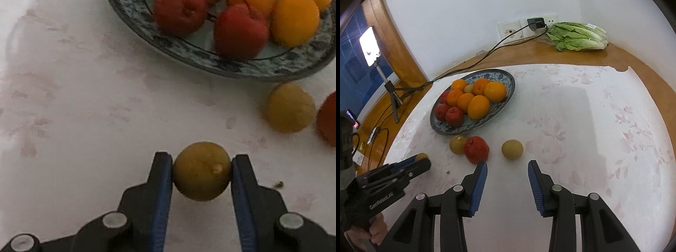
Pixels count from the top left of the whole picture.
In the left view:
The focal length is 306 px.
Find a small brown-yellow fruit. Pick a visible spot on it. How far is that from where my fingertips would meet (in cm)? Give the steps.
Where the fingertips would meet: pixel (198, 164), depth ≈ 13.1 cm
Small brown-yellow fruit: pixel (202, 171), depth ≈ 11.1 cm
Ahead = object depth - fingertip depth = 11.1 - 13.1 = -2.0 cm
Right of the fingertips ≈ 0.2 cm
Down from the fingertips ≈ -0.2 cm
Straight-line distance = sqrt(ahead^2 + right^2 + down^2) = sqrt((-2.0)^2 + 0.2^2 + (-0.2)^2) = 2.0 cm
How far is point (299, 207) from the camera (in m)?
0.141
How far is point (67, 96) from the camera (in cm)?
14.8
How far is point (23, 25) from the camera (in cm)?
16.7
